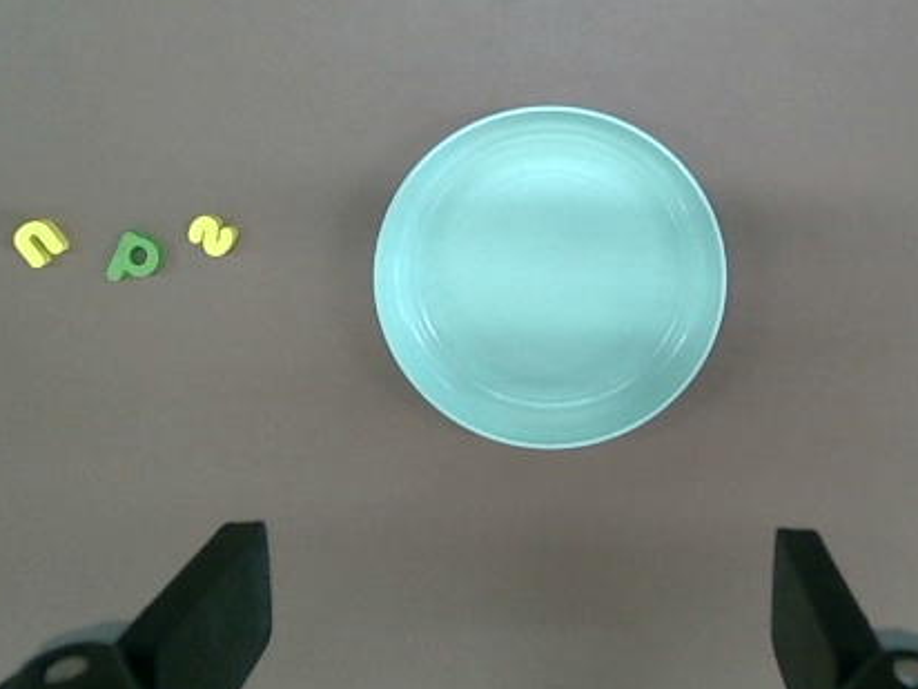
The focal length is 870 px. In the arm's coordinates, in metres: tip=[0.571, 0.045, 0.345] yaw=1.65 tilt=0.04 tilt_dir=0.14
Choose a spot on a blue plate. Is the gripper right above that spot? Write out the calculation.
Blue plate: pixel (549, 264)
Going straight down, the gripper lands at: (561, 245)
Offset right in the picture: about -0.008 m
Offset up in the picture: about -0.011 m
Picture right, in the arm's axes = (cos(yaw), sin(yaw)) = (cos(1.65), sin(1.65)) = (-0.079, 0.997)
Picture up, in the arm's axes = (-sin(yaw), cos(yaw)) = (-0.997, -0.079)
Move = offset right * picture right + offset up * picture up = -0.008 * (-0.079, 0.997) + (-0.011) * (-0.997, -0.079) = (0.012, -0.007) m
Target = tip + move = (0.571, 0.045) + (0.012, -0.007) = (0.583, 0.038) m
Distance to move = sqrt(0.012^2 + (-0.007)^2) = 0.014 m
Lined up (within 0.02 m)? 0.014 < 0.02, so yes
